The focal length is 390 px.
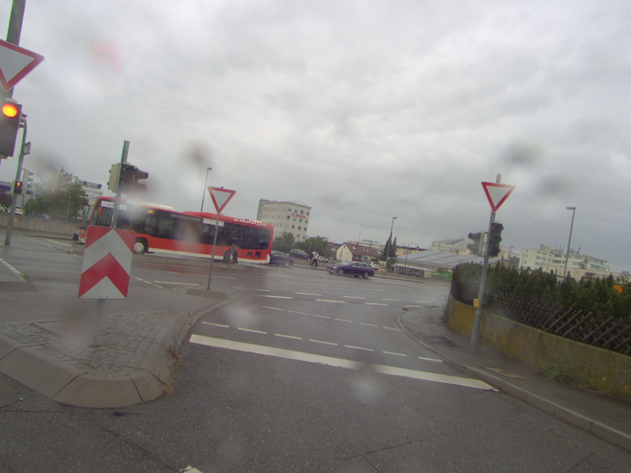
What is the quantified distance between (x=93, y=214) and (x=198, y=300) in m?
14.7

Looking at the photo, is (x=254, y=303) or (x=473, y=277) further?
(x=473, y=277)

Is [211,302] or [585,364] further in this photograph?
[211,302]

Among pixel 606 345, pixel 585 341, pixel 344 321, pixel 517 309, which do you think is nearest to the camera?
pixel 606 345

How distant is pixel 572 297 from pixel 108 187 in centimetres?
974

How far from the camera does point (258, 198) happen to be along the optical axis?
1153 centimetres

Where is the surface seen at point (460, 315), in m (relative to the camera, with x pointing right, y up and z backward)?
(4.54, -2.40, -12.17)

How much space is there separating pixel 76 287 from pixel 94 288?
1.29ft

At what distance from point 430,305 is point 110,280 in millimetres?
19472

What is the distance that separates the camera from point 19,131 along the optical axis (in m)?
6.27

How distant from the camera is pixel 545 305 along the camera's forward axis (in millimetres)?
8054

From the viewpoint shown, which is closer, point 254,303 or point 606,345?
point 606,345

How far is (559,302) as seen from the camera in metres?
8.15

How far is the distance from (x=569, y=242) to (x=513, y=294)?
24.4 meters

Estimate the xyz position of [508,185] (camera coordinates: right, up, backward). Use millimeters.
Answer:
(4846, 1220, -9825)

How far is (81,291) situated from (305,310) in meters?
5.79

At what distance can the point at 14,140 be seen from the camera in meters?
6.13

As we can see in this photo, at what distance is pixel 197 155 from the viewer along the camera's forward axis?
36.3 ft

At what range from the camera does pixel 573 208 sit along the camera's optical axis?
1172 inches

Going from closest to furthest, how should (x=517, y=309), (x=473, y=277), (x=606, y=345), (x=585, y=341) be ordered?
(x=606, y=345)
(x=585, y=341)
(x=517, y=309)
(x=473, y=277)

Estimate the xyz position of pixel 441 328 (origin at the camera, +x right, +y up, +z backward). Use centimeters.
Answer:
(407, -287, -1248)

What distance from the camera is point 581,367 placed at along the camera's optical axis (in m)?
6.95

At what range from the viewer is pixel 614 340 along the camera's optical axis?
659 centimetres
